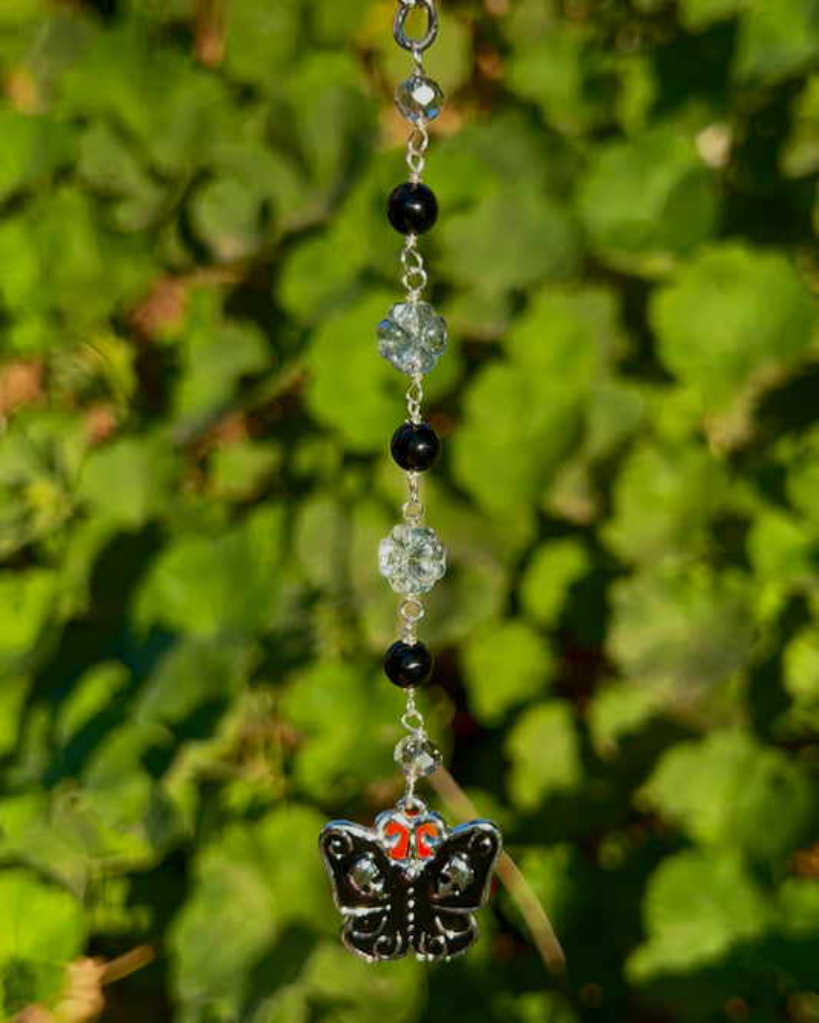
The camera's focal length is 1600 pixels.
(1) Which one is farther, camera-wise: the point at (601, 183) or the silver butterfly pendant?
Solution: the point at (601, 183)
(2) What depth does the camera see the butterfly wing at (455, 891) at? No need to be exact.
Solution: 196 mm
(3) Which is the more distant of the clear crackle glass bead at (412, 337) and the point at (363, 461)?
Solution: the point at (363, 461)
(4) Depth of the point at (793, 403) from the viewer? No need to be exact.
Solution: 238 mm
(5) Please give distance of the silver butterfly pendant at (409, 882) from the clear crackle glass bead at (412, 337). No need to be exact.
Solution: 66 mm
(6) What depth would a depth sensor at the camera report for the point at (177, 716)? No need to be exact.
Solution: 227 mm
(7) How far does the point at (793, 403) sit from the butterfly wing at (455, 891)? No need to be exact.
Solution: 91 mm
